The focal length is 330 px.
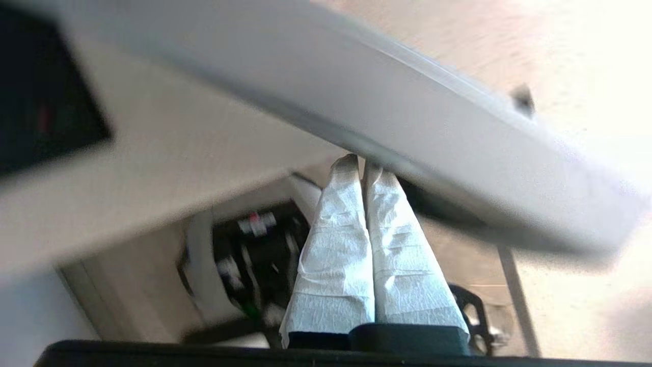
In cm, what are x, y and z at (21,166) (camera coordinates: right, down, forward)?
(-32.5, -1.9, 34.6)

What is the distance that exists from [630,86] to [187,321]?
145.9 centimetres

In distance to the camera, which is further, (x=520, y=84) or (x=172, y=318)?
(x=172, y=318)

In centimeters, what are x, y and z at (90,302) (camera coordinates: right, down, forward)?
(-91.8, 45.5, 125.8)

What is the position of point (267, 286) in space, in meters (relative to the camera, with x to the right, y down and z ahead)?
(-0.192, 0.325, 1.048)

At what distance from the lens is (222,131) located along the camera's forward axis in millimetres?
359

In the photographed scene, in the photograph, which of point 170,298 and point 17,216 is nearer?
point 17,216

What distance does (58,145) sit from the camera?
1.132ft

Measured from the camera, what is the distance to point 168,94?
1.140 ft

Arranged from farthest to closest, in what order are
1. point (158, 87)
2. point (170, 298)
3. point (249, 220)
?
1. point (170, 298)
2. point (249, 220)
3. point (158, 87)

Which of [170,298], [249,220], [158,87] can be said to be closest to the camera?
[158,87]

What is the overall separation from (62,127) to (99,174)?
0.060 meters

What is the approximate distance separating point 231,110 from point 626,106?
18.82 inches

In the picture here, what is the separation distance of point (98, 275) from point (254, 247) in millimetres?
692

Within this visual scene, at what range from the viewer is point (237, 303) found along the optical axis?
3.426 feet

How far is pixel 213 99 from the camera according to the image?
0.352 meters

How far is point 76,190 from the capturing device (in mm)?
355

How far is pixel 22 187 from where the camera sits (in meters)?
0.350

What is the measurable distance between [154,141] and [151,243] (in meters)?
1.014

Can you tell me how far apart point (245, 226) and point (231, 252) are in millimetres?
99

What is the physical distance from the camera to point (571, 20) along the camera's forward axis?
0.378 meters

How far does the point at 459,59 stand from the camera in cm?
37.3

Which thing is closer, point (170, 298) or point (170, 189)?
point (170, 189)
